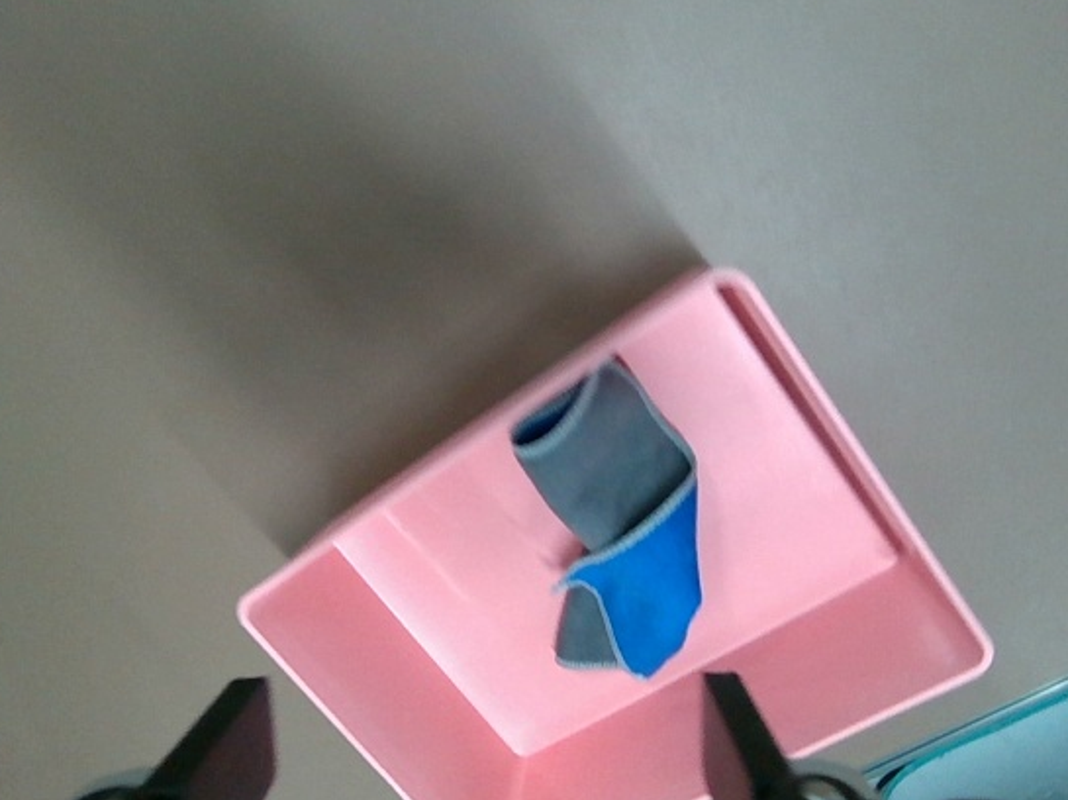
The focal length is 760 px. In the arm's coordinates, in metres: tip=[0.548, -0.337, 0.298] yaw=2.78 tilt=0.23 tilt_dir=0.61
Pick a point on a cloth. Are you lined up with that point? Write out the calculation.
Cloth: pixel (624, 524)
Spot straight below the gripper: (573, 392)
Offset right in the image ~ 0.027 m
Offset up in the image ~ -0.087 m
Image right, in the arm's axes = (cos(yaw), sin(yaw)) = (cos(2.78), sin(2.78)) = (-0.935, 0.354)
Image up, in the arm's axes = (-sin(yaw), cos(yaw)) = (-0.354, -0.935)
Move = offset right * image right + offset up * image up = 0.027 * (-0.935, 0.354) + (-0.087) * (-0.354, -0.935) = (0.006, 0.091) m
Target = tip + move = (0.548, -0.337) + (0.006, 0.091) = (0.554, -0.246) m
Length of the move = sqrt(0.006**2 + 0.091**2) = 0.091 m
Lined up (within 0.02 m)? 0.091 >= 0.02, so no
